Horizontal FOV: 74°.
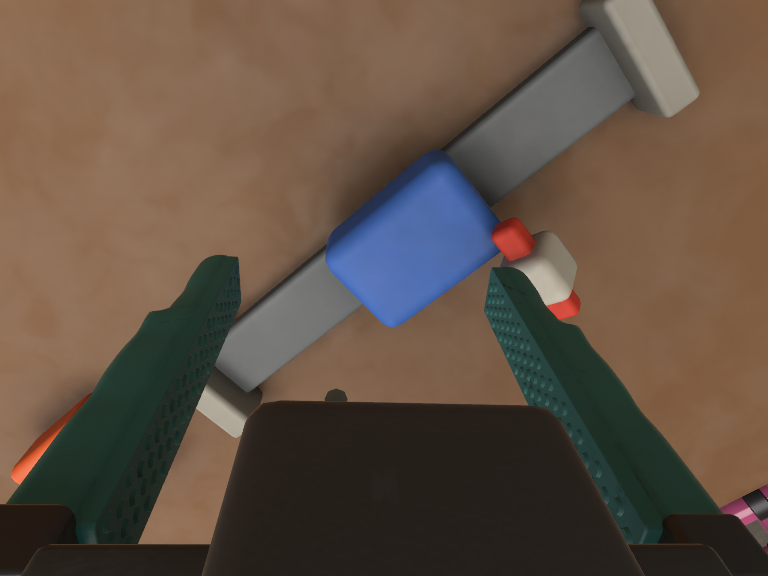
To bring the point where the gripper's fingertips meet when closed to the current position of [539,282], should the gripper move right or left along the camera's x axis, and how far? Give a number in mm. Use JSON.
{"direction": "right", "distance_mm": 67}

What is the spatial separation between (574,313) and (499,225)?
0.164 ft

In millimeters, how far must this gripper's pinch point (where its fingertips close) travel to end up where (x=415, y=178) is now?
61

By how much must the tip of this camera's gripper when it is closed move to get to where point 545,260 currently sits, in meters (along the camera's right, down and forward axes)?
(0.068, -0.009, 0.027)

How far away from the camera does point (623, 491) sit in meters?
0.085

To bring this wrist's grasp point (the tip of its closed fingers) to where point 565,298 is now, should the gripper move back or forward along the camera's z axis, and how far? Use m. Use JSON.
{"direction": "forward", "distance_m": 0.033}

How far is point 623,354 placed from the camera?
0.977 feet

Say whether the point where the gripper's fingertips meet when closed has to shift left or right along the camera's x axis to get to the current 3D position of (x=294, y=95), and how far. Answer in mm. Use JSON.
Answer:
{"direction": "left", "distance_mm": 34}

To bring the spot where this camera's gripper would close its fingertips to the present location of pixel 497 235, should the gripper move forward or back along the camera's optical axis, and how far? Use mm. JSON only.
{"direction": "forward", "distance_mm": 33}

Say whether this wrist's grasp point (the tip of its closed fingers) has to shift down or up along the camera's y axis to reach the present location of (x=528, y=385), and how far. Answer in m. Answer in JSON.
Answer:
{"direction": "down", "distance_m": 0.026}

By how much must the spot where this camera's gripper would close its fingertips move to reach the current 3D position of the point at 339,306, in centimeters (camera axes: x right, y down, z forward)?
(-1.7, 1.1, 9.6)

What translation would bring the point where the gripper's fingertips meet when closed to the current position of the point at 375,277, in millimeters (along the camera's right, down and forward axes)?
(2, -3, 51)

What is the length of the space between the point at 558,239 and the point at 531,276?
2.1 cm

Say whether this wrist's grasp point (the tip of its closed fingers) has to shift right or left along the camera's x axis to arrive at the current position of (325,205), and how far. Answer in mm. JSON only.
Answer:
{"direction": "left", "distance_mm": 23}

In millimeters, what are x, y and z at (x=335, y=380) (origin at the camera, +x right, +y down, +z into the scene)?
(-28, 54, 300)

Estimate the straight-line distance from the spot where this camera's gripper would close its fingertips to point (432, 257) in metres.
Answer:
0.056

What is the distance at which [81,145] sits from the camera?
0.237m

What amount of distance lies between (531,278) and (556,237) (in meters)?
0.021

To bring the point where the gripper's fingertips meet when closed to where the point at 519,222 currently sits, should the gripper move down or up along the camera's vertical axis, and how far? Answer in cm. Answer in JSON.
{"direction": "up", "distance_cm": 2.4}

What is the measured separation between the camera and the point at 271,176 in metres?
0.246
